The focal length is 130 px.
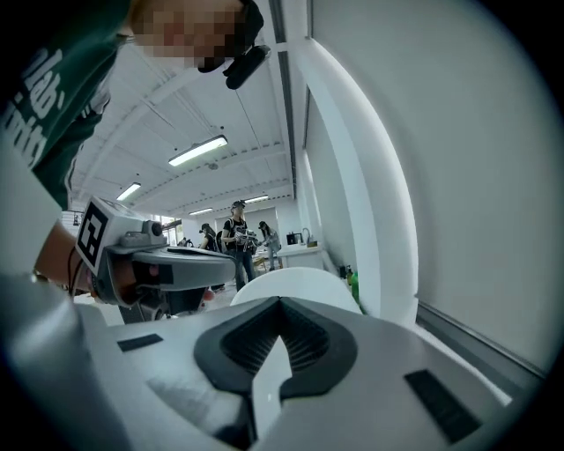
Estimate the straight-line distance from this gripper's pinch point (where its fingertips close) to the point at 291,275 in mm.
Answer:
952

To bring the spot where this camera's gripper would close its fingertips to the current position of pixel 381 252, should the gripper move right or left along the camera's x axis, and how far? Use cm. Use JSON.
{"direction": "right", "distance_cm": 34.0}

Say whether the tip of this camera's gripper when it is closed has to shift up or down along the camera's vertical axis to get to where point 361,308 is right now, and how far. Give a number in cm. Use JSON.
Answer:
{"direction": "down", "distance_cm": 32.8}

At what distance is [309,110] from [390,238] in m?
1.73

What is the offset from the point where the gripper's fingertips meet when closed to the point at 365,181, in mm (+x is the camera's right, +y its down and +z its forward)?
(297, -229, 317)

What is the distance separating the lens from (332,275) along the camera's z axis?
0.84 meters

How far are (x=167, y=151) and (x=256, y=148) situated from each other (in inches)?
65.67

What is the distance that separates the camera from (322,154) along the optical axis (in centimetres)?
132.1

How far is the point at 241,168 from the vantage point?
111.54 inches

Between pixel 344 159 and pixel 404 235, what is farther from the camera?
pixel 344 159

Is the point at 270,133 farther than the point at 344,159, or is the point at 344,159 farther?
the point at 270,133

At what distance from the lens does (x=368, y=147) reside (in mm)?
416

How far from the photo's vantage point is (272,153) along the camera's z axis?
2.38m

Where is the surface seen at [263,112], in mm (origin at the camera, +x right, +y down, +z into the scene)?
(-296, -1729, 1573)

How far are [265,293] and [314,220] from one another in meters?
1.44

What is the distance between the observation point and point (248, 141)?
2.15m

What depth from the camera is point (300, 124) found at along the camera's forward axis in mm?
1601

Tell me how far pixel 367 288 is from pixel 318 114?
1.53 meters

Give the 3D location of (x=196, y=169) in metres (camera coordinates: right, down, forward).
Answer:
(-1.927, -1.355, 2.512)

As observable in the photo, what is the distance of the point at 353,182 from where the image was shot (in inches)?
20.06

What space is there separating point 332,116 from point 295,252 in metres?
1.15

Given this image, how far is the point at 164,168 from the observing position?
6.983 ft

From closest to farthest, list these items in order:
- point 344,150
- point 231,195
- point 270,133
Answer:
point 344,150 < point 270,133 < point 231,195

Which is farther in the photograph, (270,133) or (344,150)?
(270,133)

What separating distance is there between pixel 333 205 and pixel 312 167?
0.94 metres

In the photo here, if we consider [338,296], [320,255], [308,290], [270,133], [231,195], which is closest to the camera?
[338,296]

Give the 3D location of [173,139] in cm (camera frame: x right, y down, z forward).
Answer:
(-180.2, -148.3, 155.8)
